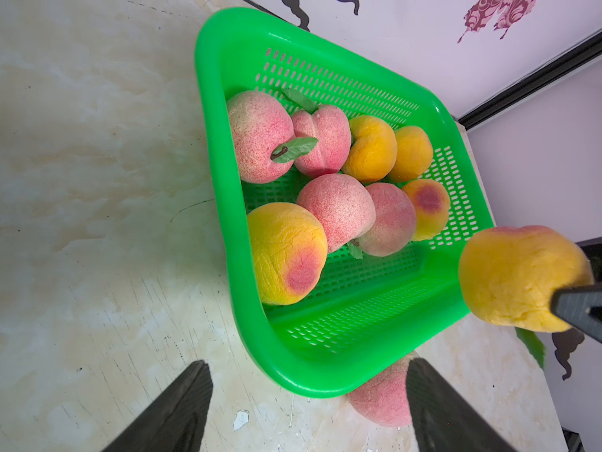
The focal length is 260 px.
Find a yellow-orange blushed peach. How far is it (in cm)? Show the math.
Position in the image: (509, 277)
Opposite edges: (517, 327), (535, 225)
Apparent span = √((535 - 517)² + (327 - 225)²) = 104 px
True span ≈ 6.8 cm
Distance from the camera = focal length × true span / apparent span = 260 × 6.8 / 104 = 17.0 cm
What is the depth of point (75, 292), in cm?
17.1
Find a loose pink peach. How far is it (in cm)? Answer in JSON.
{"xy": [378, 402], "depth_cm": 22.6}
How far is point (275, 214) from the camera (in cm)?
18.7
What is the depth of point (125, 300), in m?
0.184
